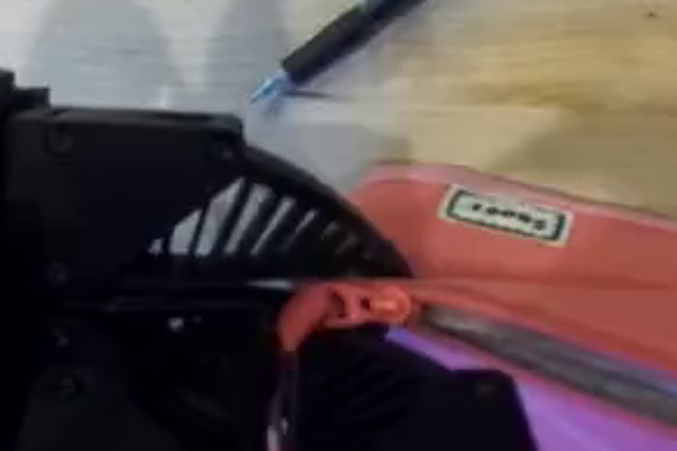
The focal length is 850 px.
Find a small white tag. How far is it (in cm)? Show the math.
Pixel: (524, 219)
Edge pixels: (444, 200), (568, 230)
Size in pixels = √((568 − 444)² + (230 − 200)²) = 128 px
True size ≈ 3.6 cm
Distance = focal length × true size / size in pixels = 850 × 3.6 / 128 = 23.9 cm
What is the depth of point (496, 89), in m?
0.294
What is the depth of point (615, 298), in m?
0.230
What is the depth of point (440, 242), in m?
0.249
